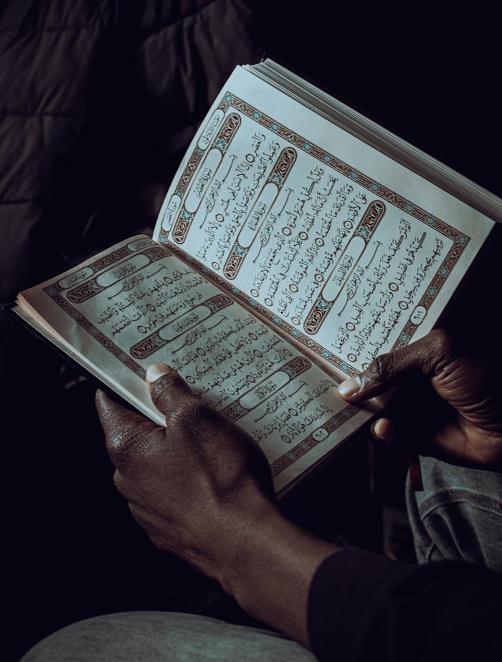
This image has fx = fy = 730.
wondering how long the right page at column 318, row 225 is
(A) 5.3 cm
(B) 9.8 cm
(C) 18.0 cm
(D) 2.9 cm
C
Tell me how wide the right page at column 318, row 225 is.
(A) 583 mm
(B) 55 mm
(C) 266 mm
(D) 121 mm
D
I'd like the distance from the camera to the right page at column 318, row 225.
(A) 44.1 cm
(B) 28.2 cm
A
